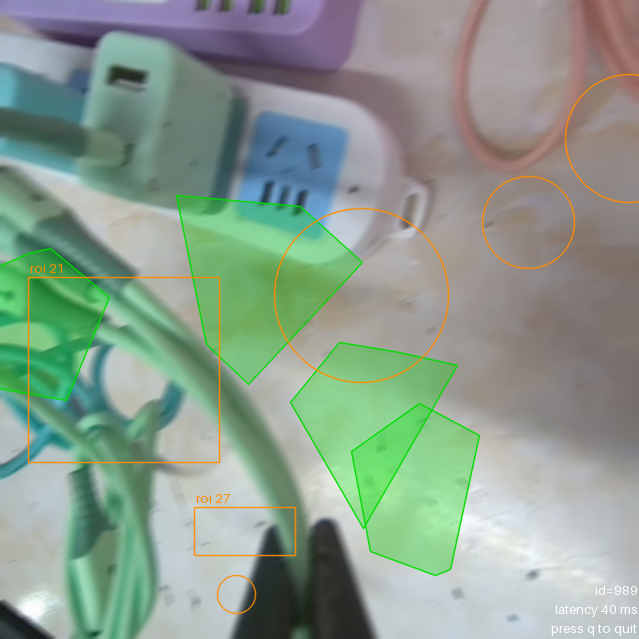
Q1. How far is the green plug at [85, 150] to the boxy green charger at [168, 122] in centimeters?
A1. 2.3 centimeters

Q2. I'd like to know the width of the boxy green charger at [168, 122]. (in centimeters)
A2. 4.0 centimeters

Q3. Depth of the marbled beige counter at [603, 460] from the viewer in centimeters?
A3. 14.9 centimeters

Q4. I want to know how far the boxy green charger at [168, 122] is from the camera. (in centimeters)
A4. 13.0 centimeters

